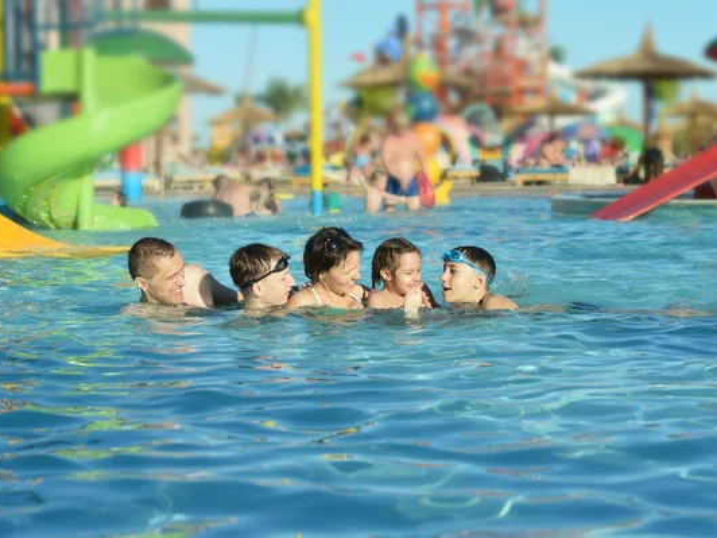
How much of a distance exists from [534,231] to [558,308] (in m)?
6.94

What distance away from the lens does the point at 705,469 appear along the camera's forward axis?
3751mm

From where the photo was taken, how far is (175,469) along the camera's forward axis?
3750 mm

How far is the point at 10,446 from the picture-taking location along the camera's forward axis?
4093 mm

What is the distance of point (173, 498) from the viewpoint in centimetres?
346

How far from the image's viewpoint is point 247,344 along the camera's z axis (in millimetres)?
6158

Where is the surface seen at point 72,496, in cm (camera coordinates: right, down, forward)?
(-79, 62, 348)

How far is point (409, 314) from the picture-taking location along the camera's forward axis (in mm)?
6714

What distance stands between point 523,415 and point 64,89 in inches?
366

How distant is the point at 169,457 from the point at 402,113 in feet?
120

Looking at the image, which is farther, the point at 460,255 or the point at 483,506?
the point at 460,255

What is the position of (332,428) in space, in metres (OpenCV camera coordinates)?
(-0.09, 0.54, 4.32)

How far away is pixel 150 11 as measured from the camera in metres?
14.7

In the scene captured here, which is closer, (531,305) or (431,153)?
(531,305)

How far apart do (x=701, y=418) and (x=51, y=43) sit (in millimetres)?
12059

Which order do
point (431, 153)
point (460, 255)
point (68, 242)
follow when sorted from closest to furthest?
point (460, 255), point (68, 242), point (431, 153)

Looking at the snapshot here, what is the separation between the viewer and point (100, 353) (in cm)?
597

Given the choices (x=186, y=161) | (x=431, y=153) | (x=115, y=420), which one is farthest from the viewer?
(x=186, y=161)

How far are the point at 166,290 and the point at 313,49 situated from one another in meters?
8.92

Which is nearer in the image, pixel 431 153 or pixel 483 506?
pixel 483 506

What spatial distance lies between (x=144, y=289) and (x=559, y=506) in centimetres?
420

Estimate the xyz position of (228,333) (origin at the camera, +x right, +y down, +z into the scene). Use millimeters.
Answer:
(-665, 331, 6487)

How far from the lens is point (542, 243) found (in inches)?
494
